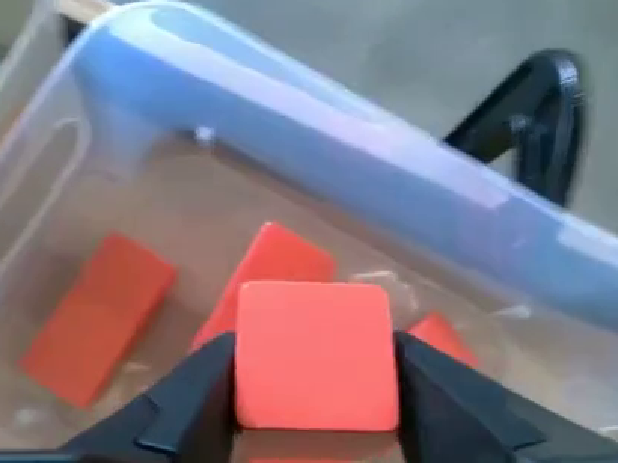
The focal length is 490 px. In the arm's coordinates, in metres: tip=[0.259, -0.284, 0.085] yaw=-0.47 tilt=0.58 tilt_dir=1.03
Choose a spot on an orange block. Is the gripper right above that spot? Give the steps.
Orange block: pixel (98, 320)
Spot straight below the gripper: (317, 351)
Gap right in the image ~ -0.070 m
Gap up in the image ~ 0.015 m
Image right, in the arm's axes = (cos(yaw), sin(yaw)) = (cos(-0.47), sin(-0.47)) = (0.892, -0.453)
Image up, in the arm's axes = (-sin(yaw), cos(yaw)) = (0.453, 0.892)
Move = gap right * image right + gap up * image up = -0.070 * (0.892, -0.453) + 0.015 * (0.453, 0.892) = (-0.056, 0.045) m
Target = tip + move = (0.259, -0.284) + (-0.056, 0.045) = (0.203, -0.239) m
Distance to move = sqrt((-0.056)**2 + 0.045**2) = 0.072 m
Lined up (within 0.02 m)? 0.072 >= 0.02, so no
